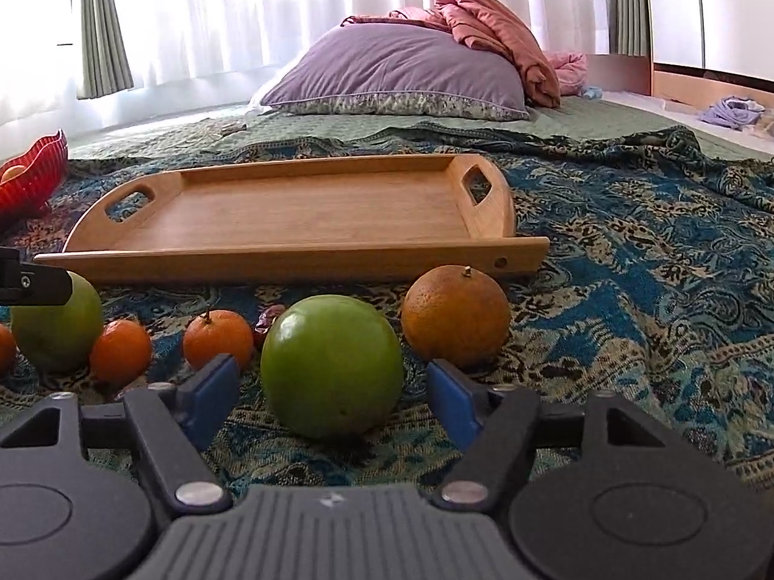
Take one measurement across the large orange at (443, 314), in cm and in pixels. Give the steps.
Actual span ~ 5.1 cm
Edge pixels: (399, 311), (510, 320)
Apparent span = sqrt((510 - 399)**2 + (320 - 311)**2) = 111 px
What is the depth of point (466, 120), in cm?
91.1
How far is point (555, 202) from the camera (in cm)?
38.1
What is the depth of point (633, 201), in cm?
37.5
